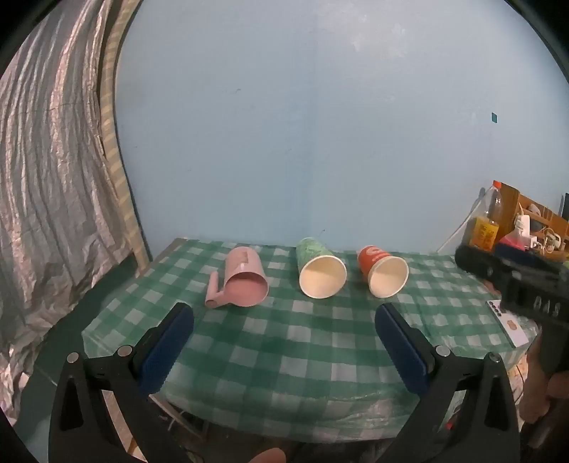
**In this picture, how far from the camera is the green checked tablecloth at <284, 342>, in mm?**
About 294 millimeters

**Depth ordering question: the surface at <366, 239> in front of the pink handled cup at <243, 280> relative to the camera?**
No

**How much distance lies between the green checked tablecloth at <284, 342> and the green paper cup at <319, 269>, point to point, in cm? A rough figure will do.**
About 16 centimeters

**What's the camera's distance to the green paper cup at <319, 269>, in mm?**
About 411 millimeters

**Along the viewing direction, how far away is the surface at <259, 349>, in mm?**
About 280 millimeters

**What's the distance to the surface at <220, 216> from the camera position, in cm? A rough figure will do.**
About 55 centimeters

